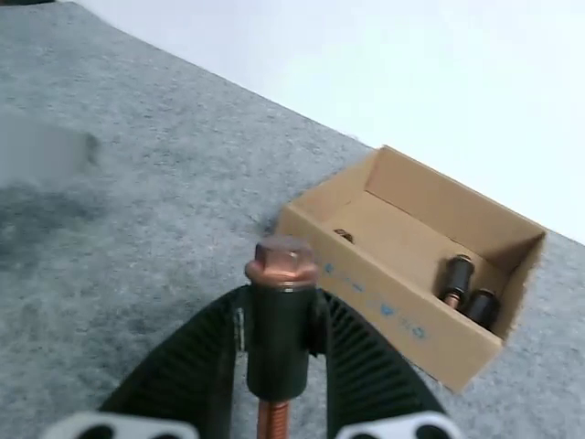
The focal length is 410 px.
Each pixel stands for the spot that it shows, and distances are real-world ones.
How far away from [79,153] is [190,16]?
0.28 meters

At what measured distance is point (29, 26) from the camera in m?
0.52

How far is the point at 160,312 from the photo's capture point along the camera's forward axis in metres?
0.24

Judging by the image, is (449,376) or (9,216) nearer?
(449,376)

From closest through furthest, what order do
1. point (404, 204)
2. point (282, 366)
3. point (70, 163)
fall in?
1. point (282, 366)
2. point (70, 163)
3. point (404, 204)

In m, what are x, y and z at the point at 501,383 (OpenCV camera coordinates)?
(0.123, 0.102, 0.258)

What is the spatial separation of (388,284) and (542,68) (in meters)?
0.27

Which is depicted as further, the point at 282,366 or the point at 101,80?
the point at 101,80

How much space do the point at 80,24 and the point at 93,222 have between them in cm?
42.7

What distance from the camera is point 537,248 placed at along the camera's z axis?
31.0cm

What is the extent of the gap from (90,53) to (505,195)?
0.51m

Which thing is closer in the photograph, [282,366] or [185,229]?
[282,366]

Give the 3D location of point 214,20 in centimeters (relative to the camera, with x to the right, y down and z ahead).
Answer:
(-11.0, -24.6, 51.0)

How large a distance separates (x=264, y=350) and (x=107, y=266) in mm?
182

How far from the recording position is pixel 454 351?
0.761ft

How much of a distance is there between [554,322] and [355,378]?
29.2 cm

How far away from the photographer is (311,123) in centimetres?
50.1

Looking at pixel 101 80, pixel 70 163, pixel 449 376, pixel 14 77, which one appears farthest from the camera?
pixel 101 80

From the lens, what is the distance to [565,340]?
301 mm

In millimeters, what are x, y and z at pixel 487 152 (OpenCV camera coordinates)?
(189, -70, 425)

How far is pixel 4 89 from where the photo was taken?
1.286 feet

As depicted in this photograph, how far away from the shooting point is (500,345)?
0.21m

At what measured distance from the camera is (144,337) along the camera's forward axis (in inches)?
8.89
